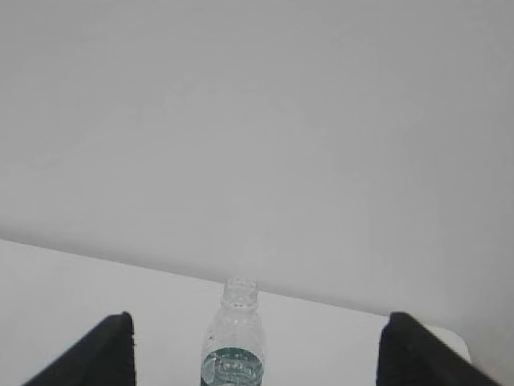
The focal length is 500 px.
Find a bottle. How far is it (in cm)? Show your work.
Pixel: (232, 358)
Edge pixels: (201, 364), (264, 368)
Span in the image = sqrt((264 - 201)^2 + (368 - 364)^2) = 63 px
True span: about 5.2 cm
Depth = focal length * true span / span in the image = 500 * 5.2 / 63 = 41.3 cm
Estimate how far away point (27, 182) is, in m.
0.724
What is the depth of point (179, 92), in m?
0.616
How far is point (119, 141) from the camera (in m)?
0.665
